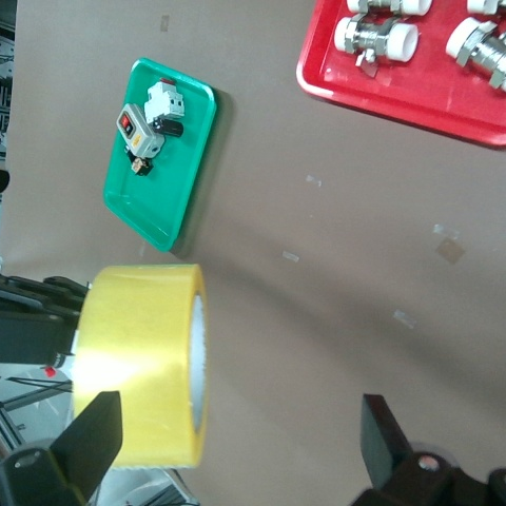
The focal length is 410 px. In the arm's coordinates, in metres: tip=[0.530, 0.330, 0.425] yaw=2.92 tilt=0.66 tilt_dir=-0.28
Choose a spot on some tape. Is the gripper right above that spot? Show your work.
Tape: at (141, 329)
Where the gripper would land: (473, 277)
Offset right in the image: about -0.079 m
Offset up in the image: about 0.017 m, after correcting for the viewing angle (in raw pixels, the point is below the landing spot)
Image right, in the arm's axes = (cos(yaw), sin(yaw)) = (cos(2.92), sin(2.92)) = (-0.976, 0.220)
Image up, in the arm's axes = (-sin(yaw), cos(yaw)) = (-0.220, -0.976)
Move = offset right * image right + offset up * image up = -0.079 * (-0.976, 0.220) + 0.017 * (-0.220, -0.976) = (0.073, -0.034) m
New position = tip + move = (0.530, 0.330) + (0.073, -0.034) = (0.603, 0.296) m
Length of the move = sqrt(0.073^2 + (-0.034)^2) = 0.081 m
Lined up (within 0.02 m)? 0.081 >= 0.02, so no
